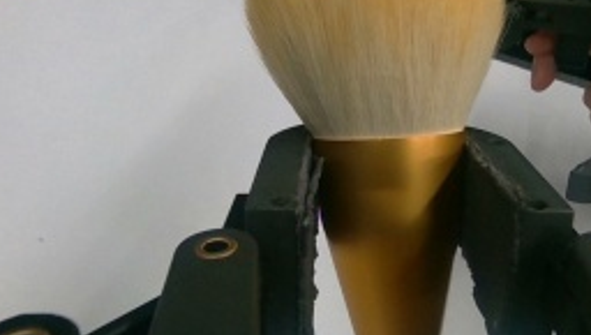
- From where the camera sits, does pixel 243,123 lie nearer than pixel 520,209? True or false?
= False
- Give the pixel coordinates of a gold ferrule.
= 393,252
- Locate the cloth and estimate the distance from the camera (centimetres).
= Not in view
- Depth to pixel 361,190, please. Give it in centimetres. Round it.
= 8
